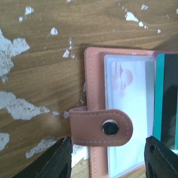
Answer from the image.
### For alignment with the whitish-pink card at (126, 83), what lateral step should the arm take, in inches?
Right by 0.6 inches.

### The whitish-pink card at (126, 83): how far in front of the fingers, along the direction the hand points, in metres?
~0.043 metres.

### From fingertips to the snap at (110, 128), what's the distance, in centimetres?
~1.2 centimetres.

